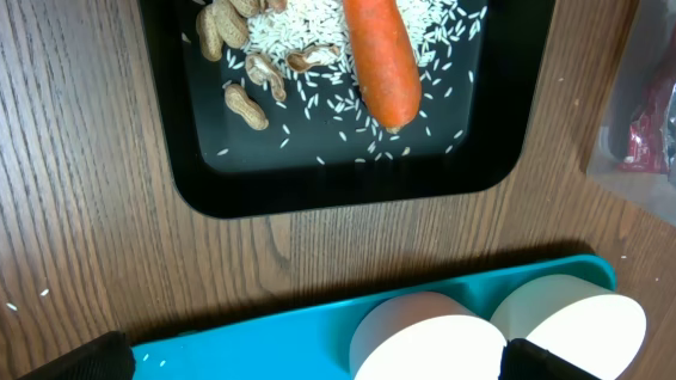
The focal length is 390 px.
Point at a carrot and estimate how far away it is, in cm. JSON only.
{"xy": [383, 55], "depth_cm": 18.6}
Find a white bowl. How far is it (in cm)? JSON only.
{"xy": [581, 320], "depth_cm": 28.1}
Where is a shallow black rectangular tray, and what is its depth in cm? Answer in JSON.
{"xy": [272, 179], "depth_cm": 22.9}
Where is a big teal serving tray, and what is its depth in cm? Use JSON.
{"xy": [251, 374], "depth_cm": 30.1}
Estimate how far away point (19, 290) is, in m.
0.236
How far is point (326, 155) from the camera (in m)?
0.233
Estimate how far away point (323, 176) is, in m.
0.234
